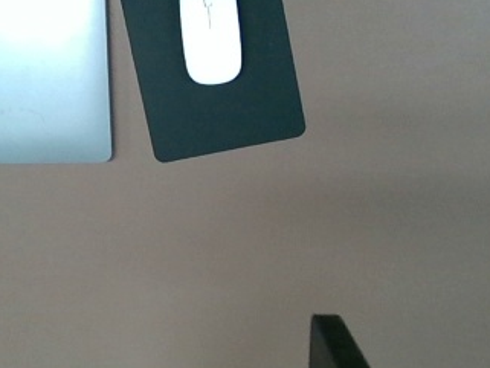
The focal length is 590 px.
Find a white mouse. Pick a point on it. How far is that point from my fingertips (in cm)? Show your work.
Where the fingertips would meet: at (135, 344), depth ≈ 16.4 cm
White mouse: at (206, 0), depth ≈ 59.0 cm
Forward = object depth - fingertip depth = 59.0 - 16.4 = 42.6 cm
Right of the fingertips ≈ 4.4 cm
Down from the fingertips ≈ -18.2 cm
Straight-line distance = √(forward² + right² + down²) = √(42.6² + 4.4² + (-18.2)²) = 46.5 cm
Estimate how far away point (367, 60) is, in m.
0.614
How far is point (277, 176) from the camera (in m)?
0.637
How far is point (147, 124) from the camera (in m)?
0.637
